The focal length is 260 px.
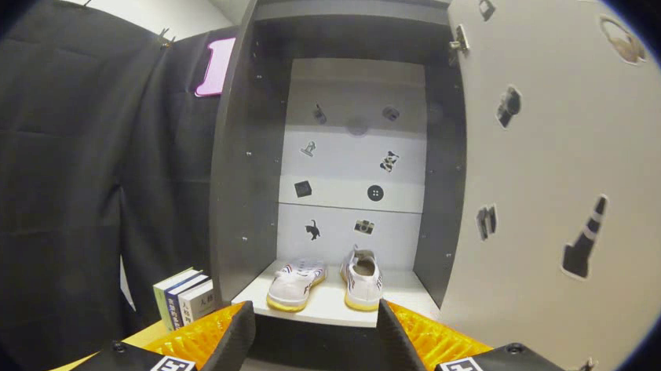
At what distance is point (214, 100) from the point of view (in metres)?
0.667

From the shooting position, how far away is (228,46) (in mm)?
682

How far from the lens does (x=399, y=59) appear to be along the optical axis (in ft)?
1.779

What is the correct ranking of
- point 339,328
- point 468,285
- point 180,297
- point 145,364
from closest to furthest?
point 145,364, point 468,285, point 180,297, point 339,328

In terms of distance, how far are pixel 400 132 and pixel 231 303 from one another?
55.3cm

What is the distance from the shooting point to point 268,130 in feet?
1.664

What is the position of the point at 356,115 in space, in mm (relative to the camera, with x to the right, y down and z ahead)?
(65, -198, 612)

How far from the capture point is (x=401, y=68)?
0.602m

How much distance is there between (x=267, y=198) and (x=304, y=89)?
0.340m

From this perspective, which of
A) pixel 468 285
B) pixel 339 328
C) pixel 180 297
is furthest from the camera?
pixel 339 328

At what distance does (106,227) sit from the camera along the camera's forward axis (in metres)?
0.602

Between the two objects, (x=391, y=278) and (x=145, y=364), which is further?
(x=391, y=278)

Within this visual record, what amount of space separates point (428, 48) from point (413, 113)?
20.3 centimetres

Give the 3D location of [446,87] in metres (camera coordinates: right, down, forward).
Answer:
(0.215, -0.214, 0.415)

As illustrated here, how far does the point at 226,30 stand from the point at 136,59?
0.382 meters

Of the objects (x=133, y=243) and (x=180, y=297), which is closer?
(x=180, y=297)

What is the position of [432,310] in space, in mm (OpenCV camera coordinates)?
(169, 230, 348)

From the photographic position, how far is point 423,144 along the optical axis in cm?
59.4

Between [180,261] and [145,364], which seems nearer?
[145,364]

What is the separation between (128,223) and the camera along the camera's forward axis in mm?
649

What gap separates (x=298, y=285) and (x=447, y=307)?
0.733 ft

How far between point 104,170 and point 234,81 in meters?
0.676

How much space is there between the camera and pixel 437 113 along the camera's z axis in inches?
19.11
